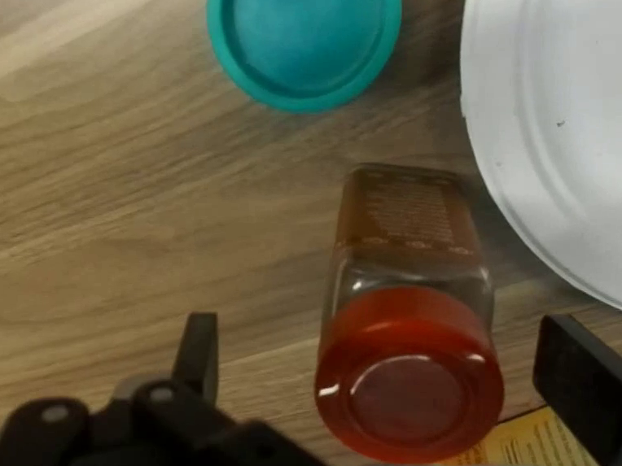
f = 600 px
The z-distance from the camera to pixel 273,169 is 233 millimeters.
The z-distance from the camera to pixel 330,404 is 142 millimeters.
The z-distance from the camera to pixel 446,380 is 135 millimeters.
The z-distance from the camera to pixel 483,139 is 207 millimeters.
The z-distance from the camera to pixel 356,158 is 228 millimeters.
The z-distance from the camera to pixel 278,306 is 260 millimeters.
